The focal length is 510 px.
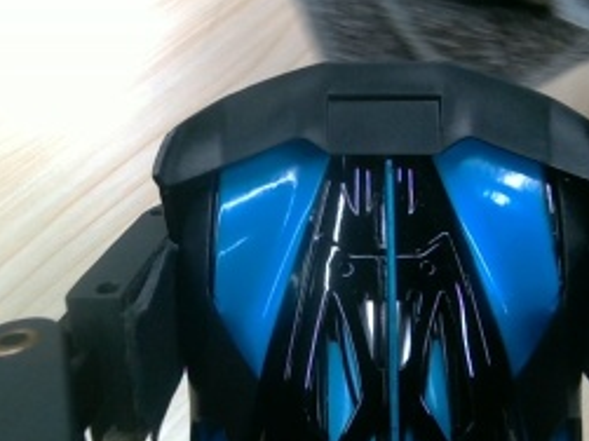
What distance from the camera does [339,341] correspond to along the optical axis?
0.07 metres

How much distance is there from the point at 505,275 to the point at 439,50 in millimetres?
88

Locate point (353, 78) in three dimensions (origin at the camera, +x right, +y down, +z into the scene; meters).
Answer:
(0.008, -0.020, 0.072)

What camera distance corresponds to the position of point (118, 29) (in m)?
0.27

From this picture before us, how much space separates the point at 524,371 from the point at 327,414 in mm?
29

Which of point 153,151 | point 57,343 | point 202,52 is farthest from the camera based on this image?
point 202,52

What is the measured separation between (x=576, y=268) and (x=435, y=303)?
2.2 cm

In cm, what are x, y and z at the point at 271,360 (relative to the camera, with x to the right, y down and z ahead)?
(-0.3, 2.0, 7.5)

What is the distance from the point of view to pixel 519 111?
71 millimetres

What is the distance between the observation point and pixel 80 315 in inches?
2.67

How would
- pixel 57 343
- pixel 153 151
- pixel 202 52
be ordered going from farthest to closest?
pixel 202 52 → pixel 153 151 → pixel 57 343

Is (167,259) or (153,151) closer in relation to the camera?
(167,259)

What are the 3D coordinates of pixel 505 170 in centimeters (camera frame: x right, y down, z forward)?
(3.1, -0.7, 7.2)

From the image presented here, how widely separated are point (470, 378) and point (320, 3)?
10.9cm

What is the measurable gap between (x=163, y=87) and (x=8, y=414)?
21.7 cm

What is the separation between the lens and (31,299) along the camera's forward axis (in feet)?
0.66

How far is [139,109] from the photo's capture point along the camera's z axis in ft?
0.81

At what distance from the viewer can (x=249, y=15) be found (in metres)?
0.28

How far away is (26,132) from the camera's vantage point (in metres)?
0.24

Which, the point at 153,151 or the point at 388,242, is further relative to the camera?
the point at 153,151

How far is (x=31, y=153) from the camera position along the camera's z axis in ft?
0.77

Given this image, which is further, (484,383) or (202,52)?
(202,52)
